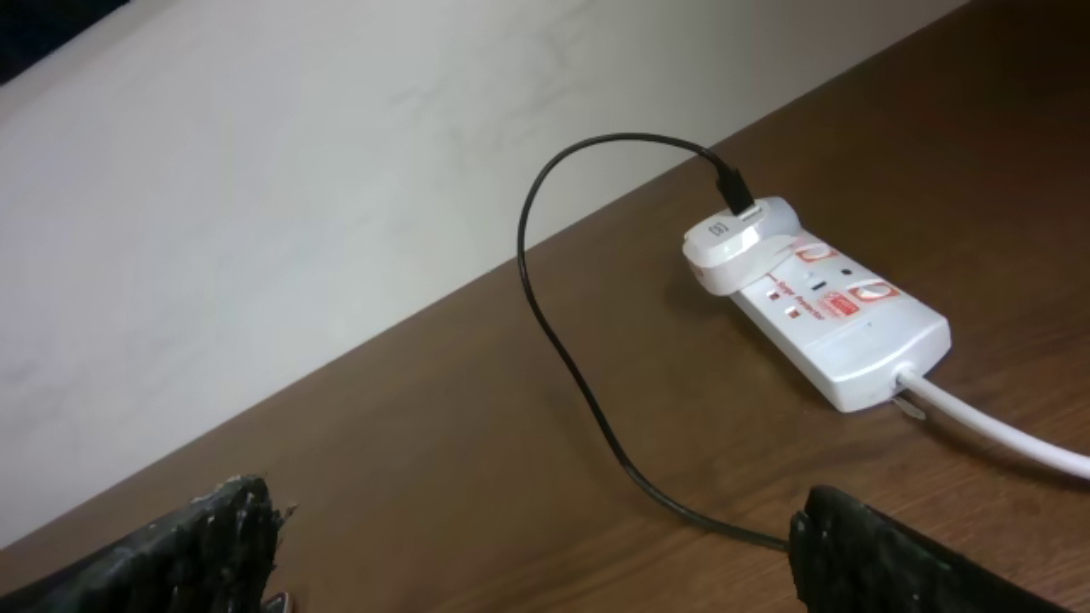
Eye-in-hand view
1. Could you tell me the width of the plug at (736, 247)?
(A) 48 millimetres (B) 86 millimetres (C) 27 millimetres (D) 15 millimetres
(A)
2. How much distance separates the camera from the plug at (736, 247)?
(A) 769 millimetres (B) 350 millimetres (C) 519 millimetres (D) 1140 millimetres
(B)
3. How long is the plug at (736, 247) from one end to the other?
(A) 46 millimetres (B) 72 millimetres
(B)
